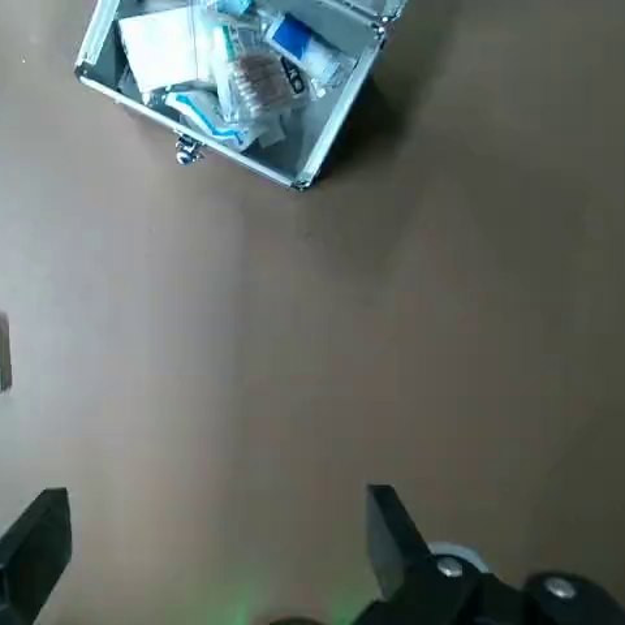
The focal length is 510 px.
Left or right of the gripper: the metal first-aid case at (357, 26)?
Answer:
right
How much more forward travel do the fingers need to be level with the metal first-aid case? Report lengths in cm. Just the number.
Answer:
33.4
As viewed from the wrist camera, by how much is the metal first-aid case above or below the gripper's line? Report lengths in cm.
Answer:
28.0 up
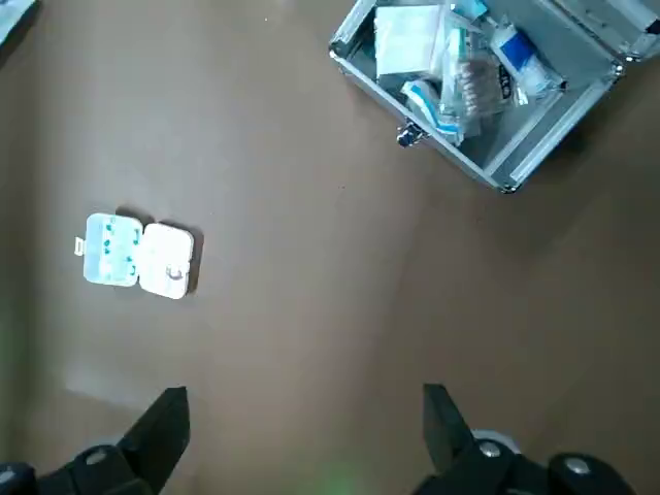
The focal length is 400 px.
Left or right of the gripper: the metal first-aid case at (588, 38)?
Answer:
right
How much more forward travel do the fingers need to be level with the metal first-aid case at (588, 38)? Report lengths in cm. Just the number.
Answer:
25.2
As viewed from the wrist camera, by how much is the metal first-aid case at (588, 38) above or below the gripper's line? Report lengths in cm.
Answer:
22.8 up
